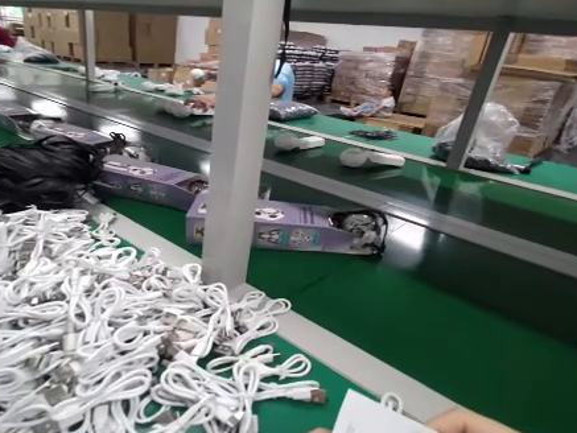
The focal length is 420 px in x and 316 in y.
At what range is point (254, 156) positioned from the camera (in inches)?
15.73

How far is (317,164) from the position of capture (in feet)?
3.36

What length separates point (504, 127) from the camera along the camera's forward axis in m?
0.94

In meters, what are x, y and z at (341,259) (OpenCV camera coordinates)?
(0.077, 0.079, 0.621)

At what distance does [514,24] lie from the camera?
820mm

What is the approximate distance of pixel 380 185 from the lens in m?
1.11

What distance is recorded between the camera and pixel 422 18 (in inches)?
38.56

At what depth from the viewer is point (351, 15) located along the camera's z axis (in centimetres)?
100.9

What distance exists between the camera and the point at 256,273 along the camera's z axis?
606mm

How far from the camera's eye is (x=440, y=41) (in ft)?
15.27

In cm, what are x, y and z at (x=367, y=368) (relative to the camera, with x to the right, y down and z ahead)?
(7.3, 17.9, 41.6)

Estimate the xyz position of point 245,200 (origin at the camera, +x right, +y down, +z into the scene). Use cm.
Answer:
(-4.4, -2.3, 42.6)
